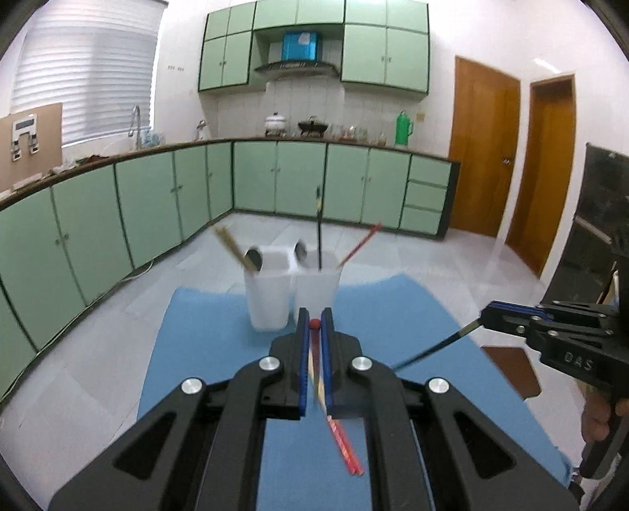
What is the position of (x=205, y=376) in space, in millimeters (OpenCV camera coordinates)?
(-158, 175, 305)

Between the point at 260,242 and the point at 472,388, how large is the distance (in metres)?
1.769

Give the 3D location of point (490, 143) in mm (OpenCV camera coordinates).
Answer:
(1970, -1253, 2056)

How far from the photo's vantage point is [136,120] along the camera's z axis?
1.404 metres

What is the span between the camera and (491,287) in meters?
1.492

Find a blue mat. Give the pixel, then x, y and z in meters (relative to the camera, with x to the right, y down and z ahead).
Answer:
(207, 338), at (-0.178, 0.139, 0.372)

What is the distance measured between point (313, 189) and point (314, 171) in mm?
168

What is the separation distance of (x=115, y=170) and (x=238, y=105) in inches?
78.26

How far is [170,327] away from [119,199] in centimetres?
120.2

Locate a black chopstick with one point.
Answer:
(319, 233)

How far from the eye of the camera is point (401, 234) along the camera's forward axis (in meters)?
2.234

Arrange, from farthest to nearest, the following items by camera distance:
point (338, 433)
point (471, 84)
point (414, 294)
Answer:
1. point (471, 84)
2. point (414, 294)
3. point (338, 433)

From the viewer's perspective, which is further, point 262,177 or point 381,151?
point 262,177

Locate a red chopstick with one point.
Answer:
[340,440]

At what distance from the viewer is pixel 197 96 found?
6.856ft

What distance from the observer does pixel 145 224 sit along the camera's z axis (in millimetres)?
1322

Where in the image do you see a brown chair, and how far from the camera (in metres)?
[511,367], 0.598 metres

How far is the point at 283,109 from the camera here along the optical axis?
2.422 m

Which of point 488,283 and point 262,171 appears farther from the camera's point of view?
point 262,171

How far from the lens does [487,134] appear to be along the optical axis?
2.023 metres

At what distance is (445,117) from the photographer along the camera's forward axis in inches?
82.16
